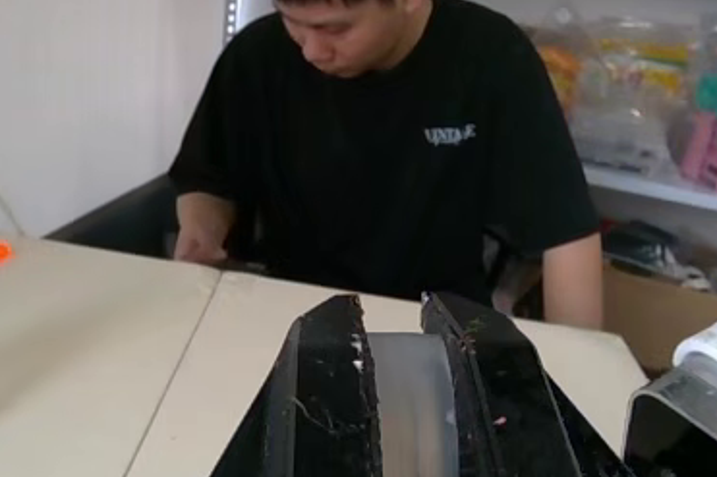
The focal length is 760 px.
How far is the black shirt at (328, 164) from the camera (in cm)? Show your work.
Physical size: about 53.6 cm
Opposite edges: (176, 186), (567, 131)
Size in pixels = sqrt((567 - 176)^2 + (186 - 131)^2) = 395 px
Distance from the camera = focal length * physical size / size in pixels = 760 * 53.6 / 395 = 103.1 cm
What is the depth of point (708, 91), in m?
1.591
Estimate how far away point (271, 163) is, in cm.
103.9
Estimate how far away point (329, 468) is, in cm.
6.5
